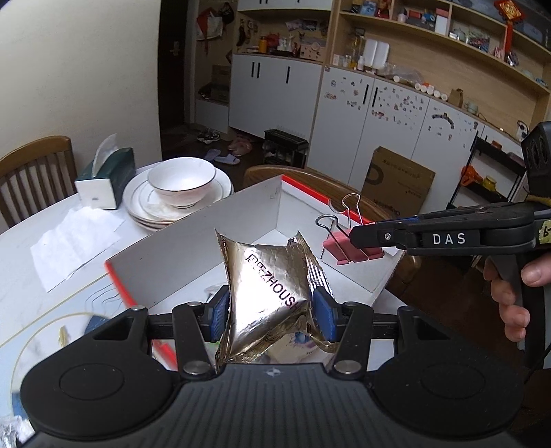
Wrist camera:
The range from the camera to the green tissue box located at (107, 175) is 0.4 metres.
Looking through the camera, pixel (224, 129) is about 2.6 metres away.
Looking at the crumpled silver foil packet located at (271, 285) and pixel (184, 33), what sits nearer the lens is the crumpled silver foil packet located at (271, 285).
